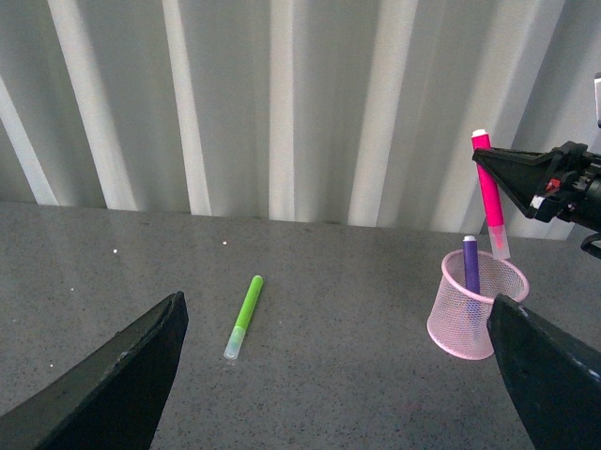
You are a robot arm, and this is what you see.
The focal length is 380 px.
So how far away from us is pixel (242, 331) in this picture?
Roughly 44.0 cm.
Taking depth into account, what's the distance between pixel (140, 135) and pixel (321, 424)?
Roughly 53.2 cm.
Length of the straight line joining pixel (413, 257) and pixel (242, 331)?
Roughly 30.8 cm.
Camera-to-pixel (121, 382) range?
Roughly 6.9 cm.
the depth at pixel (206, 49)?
Roughly 53.1 cm.
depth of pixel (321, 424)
Roughly 35.4 cm.
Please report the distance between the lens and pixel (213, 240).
Roughly 61.7 cm.
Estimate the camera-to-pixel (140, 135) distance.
Roughly 63.3 cm.
